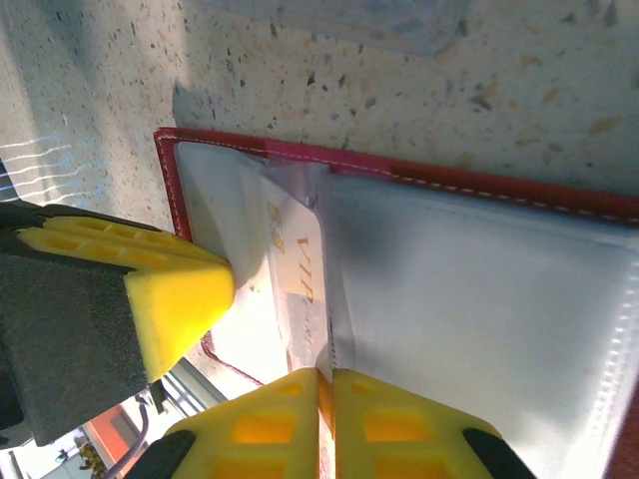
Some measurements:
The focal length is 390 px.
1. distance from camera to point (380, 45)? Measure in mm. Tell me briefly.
Somewhere near 73 millimetres.
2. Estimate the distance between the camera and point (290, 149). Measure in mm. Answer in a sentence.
Its depth is about 99 millimetres.
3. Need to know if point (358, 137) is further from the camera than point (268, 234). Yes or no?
No
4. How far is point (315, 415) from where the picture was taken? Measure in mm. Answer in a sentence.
The camera is 68 millimetres from point (315, 415).
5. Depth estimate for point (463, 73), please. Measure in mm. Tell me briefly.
Around 64 millimetres.
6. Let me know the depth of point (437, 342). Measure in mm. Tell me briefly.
Roughly 83 millimetres from the viewpoint.
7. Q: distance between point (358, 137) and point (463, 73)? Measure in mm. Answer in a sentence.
The distance is about 26 millimetres.
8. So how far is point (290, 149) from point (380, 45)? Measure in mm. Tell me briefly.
About 35 millimetres, straight-line.
